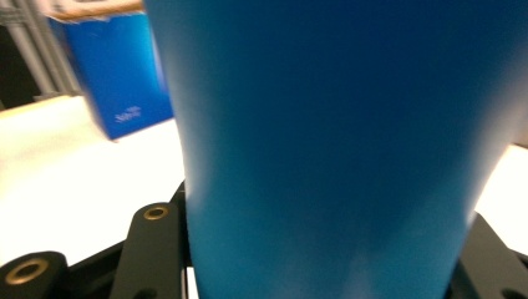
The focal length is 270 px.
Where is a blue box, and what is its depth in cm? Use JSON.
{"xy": [108, 45], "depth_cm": 34.8}
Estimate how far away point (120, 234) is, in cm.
26.5
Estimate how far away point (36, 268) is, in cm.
6.5
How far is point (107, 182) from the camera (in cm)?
32.8
